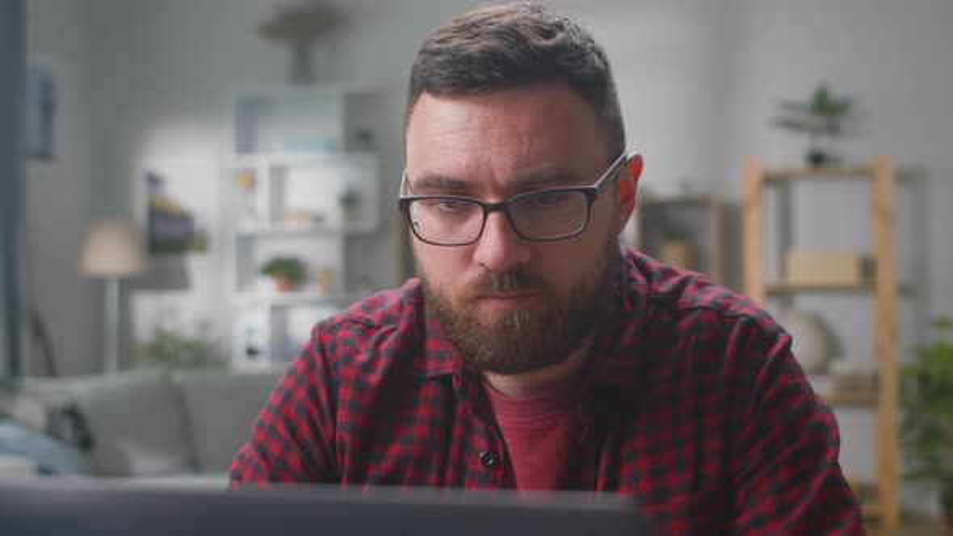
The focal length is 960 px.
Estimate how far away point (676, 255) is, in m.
4.863
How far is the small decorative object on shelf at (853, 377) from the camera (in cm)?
450.4
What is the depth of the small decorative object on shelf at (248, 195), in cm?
569.1
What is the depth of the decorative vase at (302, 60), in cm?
557.0
